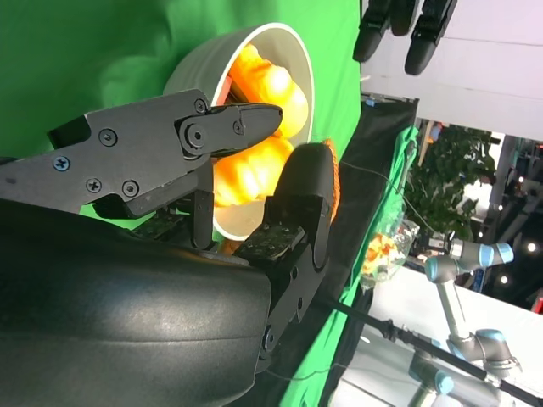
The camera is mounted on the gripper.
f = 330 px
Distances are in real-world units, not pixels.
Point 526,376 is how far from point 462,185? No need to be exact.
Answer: 268 cm.
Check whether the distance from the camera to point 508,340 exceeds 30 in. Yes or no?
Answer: Yes.
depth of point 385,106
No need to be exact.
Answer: 121 cm.
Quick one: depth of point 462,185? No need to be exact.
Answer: 376 cm.
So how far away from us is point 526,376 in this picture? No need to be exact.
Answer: 149 cm.
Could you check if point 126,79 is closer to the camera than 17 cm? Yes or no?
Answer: No.
